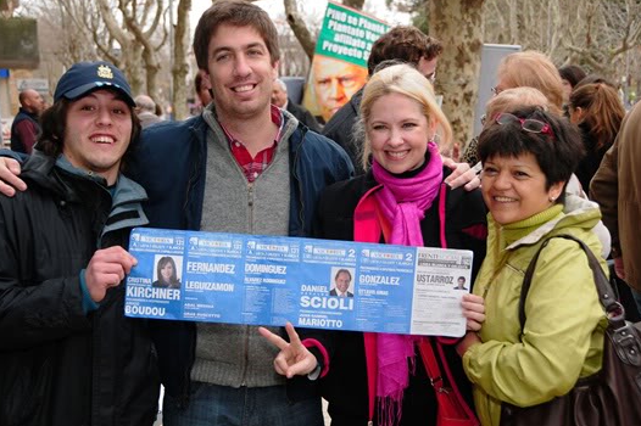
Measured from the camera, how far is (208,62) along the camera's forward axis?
8.66ft

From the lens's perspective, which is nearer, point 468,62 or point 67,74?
point 67,74

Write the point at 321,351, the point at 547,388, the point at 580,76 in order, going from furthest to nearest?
1. the point at 580,76
2. the point at 321,351
3. the point at 547,388

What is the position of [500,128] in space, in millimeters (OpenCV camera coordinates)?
(621, -293, 2385)

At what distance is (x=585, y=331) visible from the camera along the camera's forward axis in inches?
83.9

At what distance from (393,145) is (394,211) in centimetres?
24

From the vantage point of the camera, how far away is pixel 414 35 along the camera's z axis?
13.7ft

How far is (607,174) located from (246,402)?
2868mm

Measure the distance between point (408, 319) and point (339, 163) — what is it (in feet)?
2.44

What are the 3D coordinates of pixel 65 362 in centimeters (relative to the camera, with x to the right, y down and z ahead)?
(-86, 50, 233)

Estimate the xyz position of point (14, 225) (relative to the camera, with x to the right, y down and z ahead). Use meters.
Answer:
(-1.00, 0.04, 2.26)

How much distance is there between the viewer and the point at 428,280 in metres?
2.42

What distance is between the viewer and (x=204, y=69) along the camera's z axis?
2.73 meters

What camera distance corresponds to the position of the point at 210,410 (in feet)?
8.35

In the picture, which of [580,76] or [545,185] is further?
[580,76]

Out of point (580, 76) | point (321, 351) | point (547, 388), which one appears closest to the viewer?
point (547, 388)

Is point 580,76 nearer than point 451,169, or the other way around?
point 451,169

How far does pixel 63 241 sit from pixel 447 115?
5.88 metres

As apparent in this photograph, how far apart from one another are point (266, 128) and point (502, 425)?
1.39m

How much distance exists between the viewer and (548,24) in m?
25.8

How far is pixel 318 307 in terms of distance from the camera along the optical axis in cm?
245

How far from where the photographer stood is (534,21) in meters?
28.6

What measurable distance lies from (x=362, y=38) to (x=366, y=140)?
8472mm
